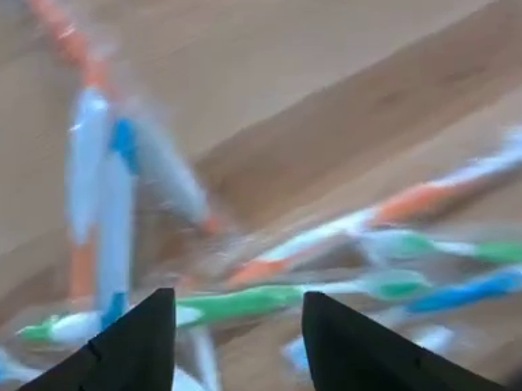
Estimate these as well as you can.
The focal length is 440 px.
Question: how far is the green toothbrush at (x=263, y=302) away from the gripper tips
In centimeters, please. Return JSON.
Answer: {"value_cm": 9.2}

